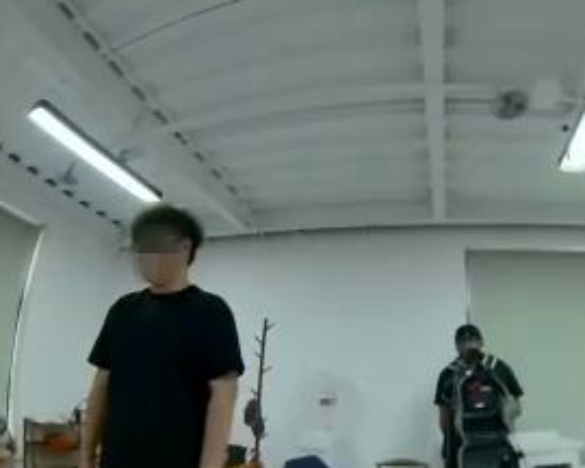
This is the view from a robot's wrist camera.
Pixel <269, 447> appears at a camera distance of 260 cm.
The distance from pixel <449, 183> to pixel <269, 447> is 276 cm.
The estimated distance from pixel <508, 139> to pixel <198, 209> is 296 cm.
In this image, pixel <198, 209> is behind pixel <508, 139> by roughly 171 cm.
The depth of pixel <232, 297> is 340 cm.
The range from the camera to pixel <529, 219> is 237 cm.
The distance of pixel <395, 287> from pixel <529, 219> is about 137 cm.
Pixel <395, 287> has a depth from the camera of 281 cm.
